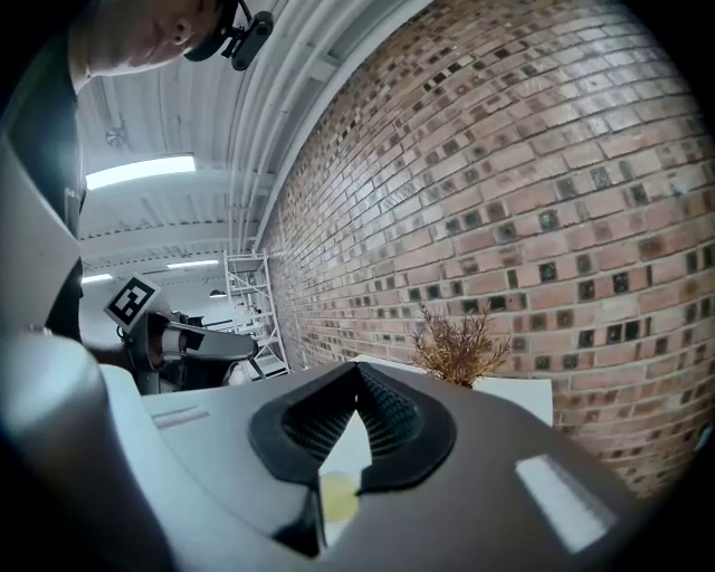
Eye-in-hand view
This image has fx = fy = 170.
camera range to point (482, 142) (inches): 13.0
shallower of point (213, 352) and point (270, 136): point (213, 352)
sensor-to-point (472, 382) distance (inches): 11.7
Euclidean distance point (270, 136) to point (482, 142) (inches): 62.1
viewer distance to point (213, 197) (inches): 81.7
point (279, 356) distance from viewpoint (inches): 103.6
distance from camera to point (259, 162) (inches): 55.4
